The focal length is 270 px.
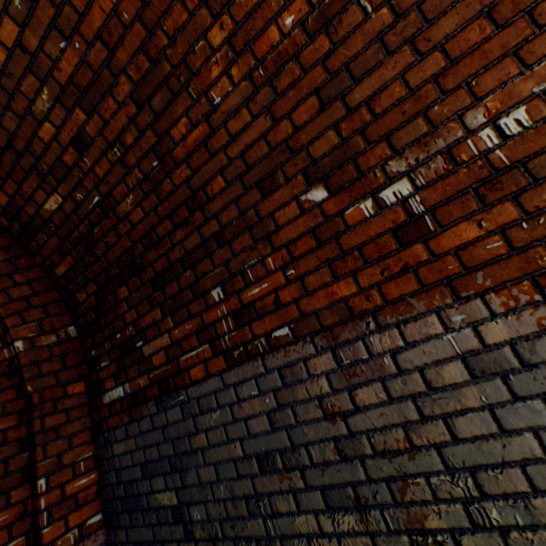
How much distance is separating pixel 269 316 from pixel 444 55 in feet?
4.37

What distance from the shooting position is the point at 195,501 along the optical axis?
5.33ft

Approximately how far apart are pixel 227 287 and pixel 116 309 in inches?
41.9

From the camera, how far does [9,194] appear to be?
6.77 ft

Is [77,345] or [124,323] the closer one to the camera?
[124,323]

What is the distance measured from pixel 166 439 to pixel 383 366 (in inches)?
58.7

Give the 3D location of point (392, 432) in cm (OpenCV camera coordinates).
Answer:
(49, 66, 112)

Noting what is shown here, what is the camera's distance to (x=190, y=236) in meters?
1.70

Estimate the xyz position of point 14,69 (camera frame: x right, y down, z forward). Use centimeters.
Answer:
(-150, -118, 158)

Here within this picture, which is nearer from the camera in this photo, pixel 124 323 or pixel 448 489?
pixel 448 489

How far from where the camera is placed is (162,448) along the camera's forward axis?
5.90 feet

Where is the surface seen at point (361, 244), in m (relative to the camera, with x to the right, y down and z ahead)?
(0.40, -0.13, 1.23)

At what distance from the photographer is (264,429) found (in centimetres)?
143

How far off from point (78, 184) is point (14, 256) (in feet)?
3.07

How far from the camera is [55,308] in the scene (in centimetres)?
228

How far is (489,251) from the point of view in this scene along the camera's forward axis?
1002 mm

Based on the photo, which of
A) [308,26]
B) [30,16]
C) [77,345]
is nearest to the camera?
[308,26]

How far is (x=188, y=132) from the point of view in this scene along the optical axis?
61.0 inches

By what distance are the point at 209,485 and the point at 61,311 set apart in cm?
183

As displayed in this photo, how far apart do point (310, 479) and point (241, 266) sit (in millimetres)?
1098

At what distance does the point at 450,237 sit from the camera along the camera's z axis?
3.49ft

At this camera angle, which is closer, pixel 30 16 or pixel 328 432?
pixel 328 432

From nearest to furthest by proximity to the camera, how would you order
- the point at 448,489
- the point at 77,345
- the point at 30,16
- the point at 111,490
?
1. the point at 448,489
2. the point at 30,16
3. the point at 111,490
4. the point at 77,345
